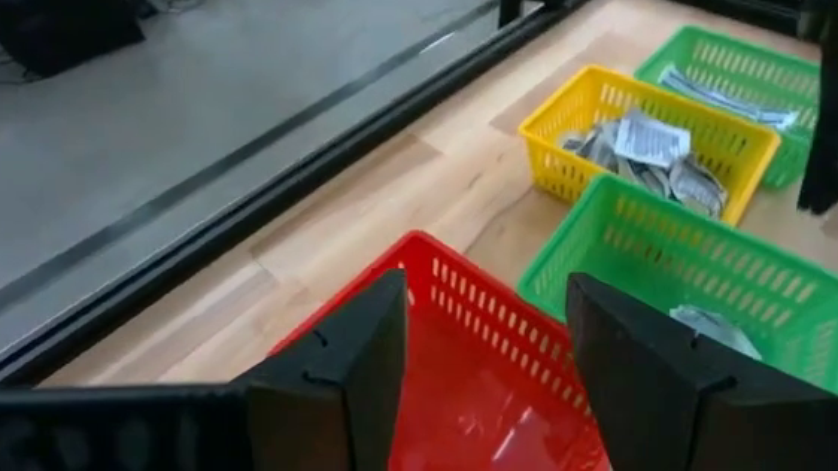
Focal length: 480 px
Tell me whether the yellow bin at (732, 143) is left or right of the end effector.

Right.

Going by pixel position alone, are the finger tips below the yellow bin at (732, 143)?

Yes.

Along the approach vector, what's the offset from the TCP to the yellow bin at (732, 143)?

Around 259 millimeters.

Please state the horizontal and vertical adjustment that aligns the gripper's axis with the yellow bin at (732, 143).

Right: 204 millimeters, then down: 23 millimeters.

